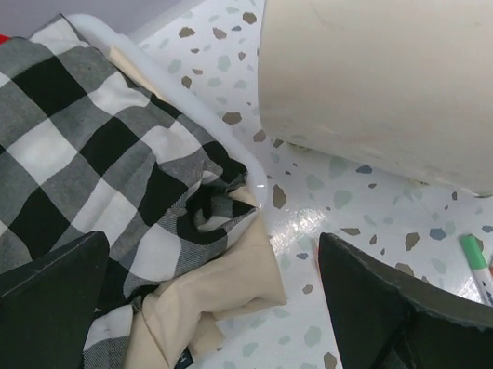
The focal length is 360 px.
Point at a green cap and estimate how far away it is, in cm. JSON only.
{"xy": [474, 256], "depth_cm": 33.2}
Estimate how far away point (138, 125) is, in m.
0.29
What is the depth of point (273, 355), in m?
0.34
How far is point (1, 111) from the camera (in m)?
0.27
